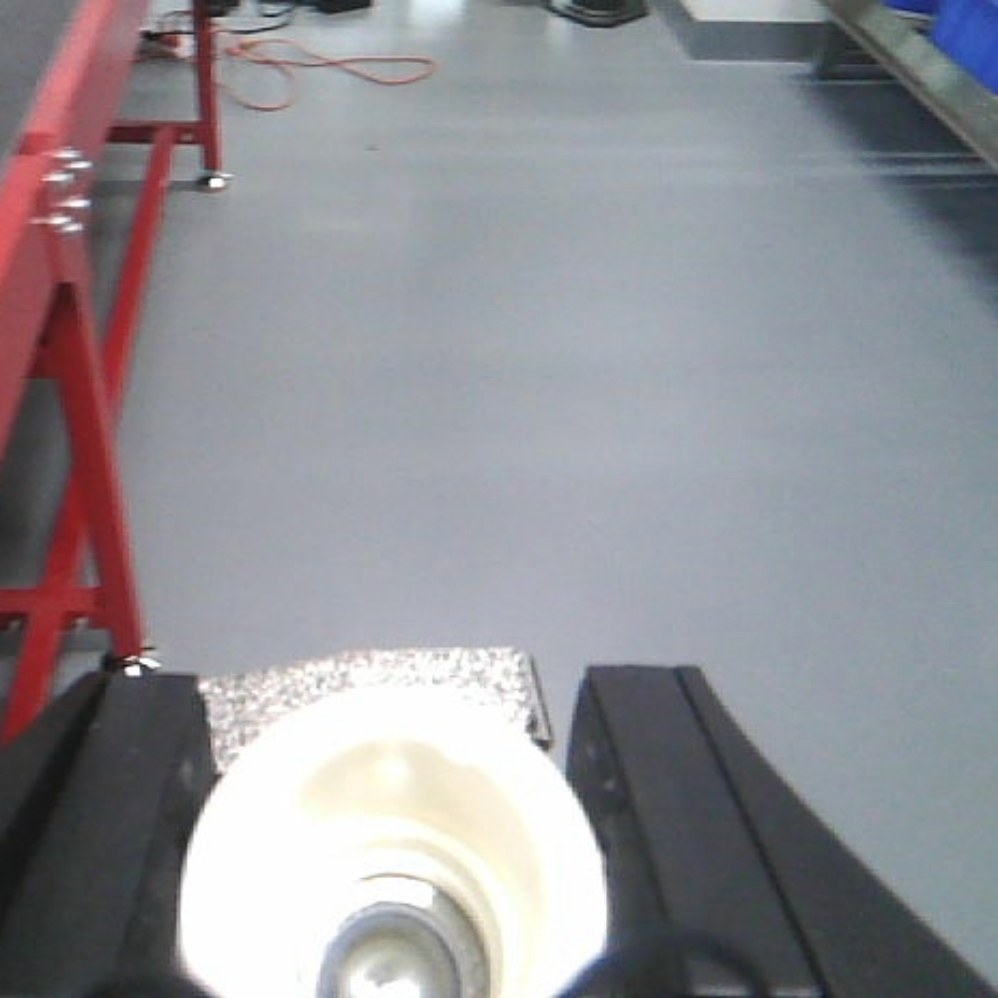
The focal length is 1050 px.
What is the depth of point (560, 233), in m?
2.264
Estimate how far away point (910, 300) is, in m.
2.140
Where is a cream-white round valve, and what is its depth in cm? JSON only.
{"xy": [390, 848], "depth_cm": 24.0}
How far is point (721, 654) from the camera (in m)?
1.463
